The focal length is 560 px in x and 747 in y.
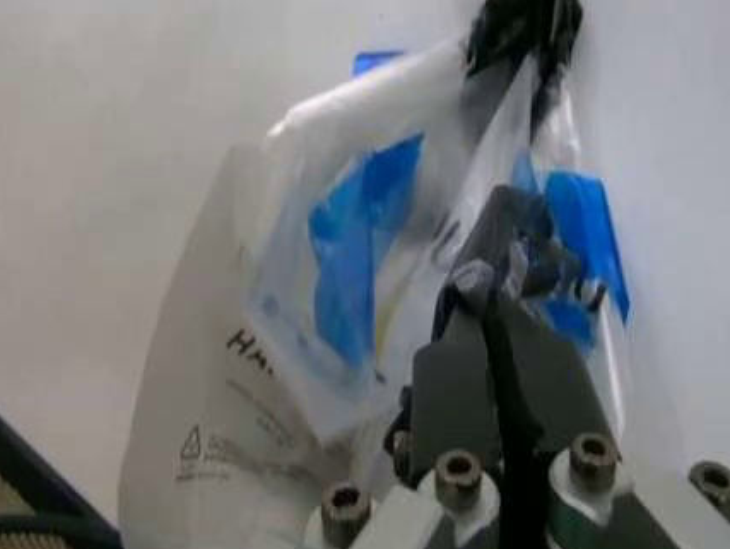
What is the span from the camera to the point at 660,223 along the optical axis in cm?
40.5

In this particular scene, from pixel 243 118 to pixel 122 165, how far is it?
0.521ft

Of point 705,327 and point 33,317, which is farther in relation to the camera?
point 33,317

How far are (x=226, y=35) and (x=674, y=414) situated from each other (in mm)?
480

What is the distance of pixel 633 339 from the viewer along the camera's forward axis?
414mm

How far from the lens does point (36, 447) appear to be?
2.304ft

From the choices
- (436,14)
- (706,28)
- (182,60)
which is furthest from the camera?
(182,60)

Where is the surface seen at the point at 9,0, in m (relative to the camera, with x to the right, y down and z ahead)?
(-0.404, -0.233, 0.689)

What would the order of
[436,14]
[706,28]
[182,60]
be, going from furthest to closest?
1. [182,60]
2. [436,14]
3. [706,28]

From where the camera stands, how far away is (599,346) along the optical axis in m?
0.357

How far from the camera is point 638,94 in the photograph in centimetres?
40.9

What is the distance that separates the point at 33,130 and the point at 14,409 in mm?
255

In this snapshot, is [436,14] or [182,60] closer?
[436,14]

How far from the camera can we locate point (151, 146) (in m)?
0.609

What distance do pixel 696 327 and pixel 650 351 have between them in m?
0.036

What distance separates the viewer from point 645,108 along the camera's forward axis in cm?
40.8

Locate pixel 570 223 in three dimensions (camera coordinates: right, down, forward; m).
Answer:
(0.146, -0.027, 0.384)

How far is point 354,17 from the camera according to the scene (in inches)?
19.94

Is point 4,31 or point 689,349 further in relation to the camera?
point 4,31

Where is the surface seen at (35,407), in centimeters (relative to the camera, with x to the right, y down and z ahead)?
(-39.5, 12.2, 70.0)

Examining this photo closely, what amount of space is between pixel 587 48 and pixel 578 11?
0.96 inches

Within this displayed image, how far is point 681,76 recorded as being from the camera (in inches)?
15.61

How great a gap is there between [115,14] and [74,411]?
336 millimetres
